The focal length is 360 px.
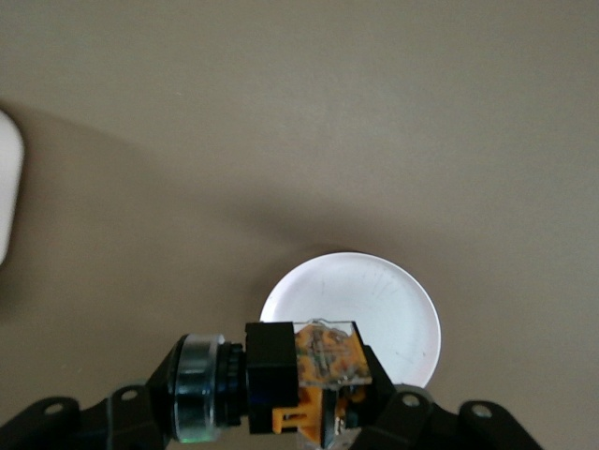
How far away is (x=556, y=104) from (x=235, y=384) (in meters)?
0.377

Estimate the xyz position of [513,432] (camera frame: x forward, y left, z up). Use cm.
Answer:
(9.0, -5.3, -5.2)

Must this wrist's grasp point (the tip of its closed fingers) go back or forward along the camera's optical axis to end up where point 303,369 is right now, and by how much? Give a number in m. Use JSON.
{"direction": "back", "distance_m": 0.044}

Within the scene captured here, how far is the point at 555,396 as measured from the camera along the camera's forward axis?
380 millimetres

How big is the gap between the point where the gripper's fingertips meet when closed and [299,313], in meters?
0.227

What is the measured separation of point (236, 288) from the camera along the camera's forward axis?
1.293ft

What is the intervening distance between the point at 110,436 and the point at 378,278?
30.9 cm

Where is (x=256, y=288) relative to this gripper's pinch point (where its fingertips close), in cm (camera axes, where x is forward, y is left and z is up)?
(22.8, 3.8, -0.7)

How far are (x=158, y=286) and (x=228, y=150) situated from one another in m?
0.171

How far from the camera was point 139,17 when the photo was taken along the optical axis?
35.7 cm

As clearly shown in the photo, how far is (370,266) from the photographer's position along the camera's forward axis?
371 millimetres

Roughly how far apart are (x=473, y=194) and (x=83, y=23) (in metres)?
0.427

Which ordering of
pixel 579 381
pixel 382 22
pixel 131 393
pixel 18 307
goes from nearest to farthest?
pixel 131 393 < pixel 382 22 < pixel 579 381 < pixel 18 307

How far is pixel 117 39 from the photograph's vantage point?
363 mm

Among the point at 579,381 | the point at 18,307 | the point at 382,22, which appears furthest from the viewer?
the point at 18,307

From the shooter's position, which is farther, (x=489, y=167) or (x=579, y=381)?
(x=579, y=381)

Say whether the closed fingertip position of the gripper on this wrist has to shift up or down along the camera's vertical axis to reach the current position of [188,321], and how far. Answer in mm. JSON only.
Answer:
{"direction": "down", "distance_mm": 46}

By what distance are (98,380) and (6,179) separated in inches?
9.73

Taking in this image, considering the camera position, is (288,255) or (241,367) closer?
(241,367)

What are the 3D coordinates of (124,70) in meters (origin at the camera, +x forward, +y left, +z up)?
(0.367, 0.182, 0.160)

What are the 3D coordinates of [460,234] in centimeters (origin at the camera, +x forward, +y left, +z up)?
(36.3, -16.0, -0.8)

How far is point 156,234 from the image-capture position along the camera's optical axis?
0.393 metres

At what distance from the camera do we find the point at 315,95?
354mm

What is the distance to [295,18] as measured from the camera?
0.345m

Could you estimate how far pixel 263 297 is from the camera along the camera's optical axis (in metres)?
0.393

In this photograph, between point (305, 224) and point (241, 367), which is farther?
point (305, 224)
